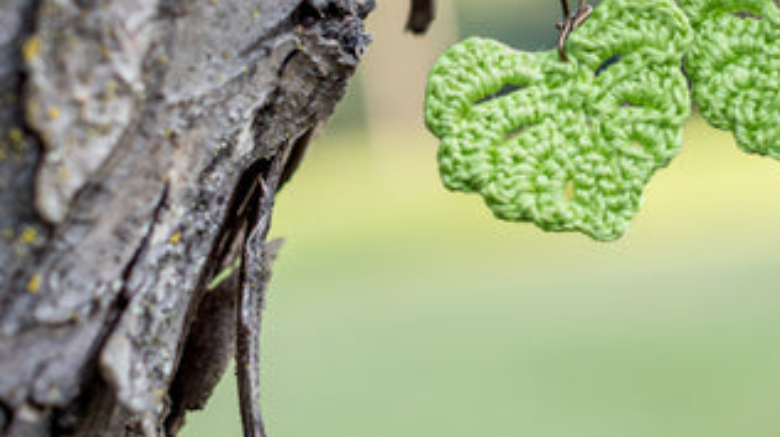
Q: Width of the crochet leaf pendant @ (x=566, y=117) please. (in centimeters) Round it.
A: 3
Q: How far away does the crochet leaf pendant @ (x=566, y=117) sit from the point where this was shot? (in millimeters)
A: 256
